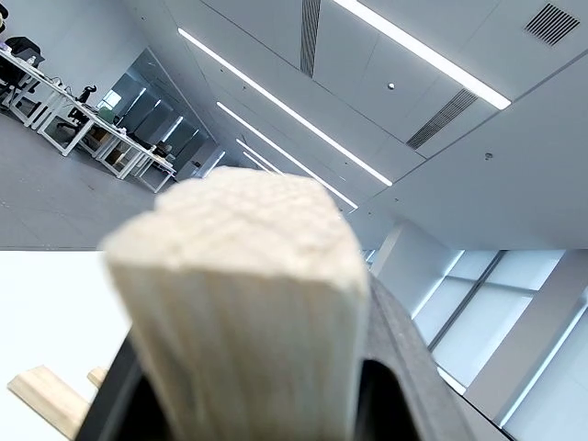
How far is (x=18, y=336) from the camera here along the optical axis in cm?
34.2

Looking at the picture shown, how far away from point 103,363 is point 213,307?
1.514ft

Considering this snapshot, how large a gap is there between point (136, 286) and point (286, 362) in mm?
30

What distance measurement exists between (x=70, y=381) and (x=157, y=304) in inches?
16.31

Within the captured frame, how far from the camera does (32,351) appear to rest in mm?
338

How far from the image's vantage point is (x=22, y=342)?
1.113 feet

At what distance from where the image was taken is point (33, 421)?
0.889 ft

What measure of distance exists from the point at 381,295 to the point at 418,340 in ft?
0.041

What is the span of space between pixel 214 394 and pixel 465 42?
2383 millimetres

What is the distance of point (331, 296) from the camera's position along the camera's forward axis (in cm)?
4.8

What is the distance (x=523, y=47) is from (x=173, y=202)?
7.588 ft

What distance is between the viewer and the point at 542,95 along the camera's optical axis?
172.8cm

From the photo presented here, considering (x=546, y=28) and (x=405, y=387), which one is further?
(x=546, y=28)

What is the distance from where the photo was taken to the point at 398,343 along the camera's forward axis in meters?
0.060

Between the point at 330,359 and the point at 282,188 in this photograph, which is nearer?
the point at 330,359

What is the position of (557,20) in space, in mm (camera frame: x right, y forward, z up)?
(1377, 1382, 1079)

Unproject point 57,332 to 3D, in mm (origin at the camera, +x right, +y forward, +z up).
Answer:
(-324, 387, -142)

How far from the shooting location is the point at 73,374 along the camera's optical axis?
0.347 m

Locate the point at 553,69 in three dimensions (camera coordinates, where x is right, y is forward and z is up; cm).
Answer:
(152.5, 158.0, 93.0)

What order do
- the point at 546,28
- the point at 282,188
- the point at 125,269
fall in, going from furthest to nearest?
the point at 546,28
the point at 282,188
the point at 125,269

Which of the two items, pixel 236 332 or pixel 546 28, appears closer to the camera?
pixel 236 332

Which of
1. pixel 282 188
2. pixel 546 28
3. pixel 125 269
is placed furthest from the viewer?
pixel 546 28

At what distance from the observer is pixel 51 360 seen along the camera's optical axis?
344 millimetres
